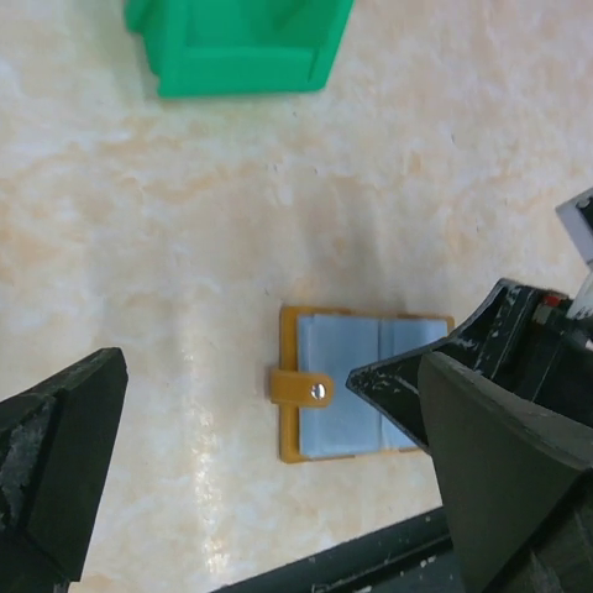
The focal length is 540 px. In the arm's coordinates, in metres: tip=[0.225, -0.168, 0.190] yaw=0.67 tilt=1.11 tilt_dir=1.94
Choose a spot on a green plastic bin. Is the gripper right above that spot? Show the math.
Green plastic bin: pixel (276, 54)
Going straight down, the gripper lands at: (108, 373)
Gap right in the picture ≈ 0.081 m
Gap up in the picture ≈ 0.194 m
Picture right, in the arm's axes = (cos(yaw), sin(yaw)) = (cos(0.67), sin(0.67)) = (0.784, 0.621)
Picture up, in the arm's axes = (-sin(yaw), cos(yaw)) = (-0.621, 0.784)
Move = gap right * picture right + gap up * picture up = 0.081 * (0.784, 0.621) + 0.194 * (-0.621, 0.784) = (-0.057, 0.202) m
Target = tip + move = (0.225, -0.168) + (-0.057, 0.202) = (0.168, 0.034) m
Distance to move = sqrt((-0.057)^2 + 0.202^2) = 0.210 m
Lined up (within 0.02 m)? 0.210 >= 0.02, so no
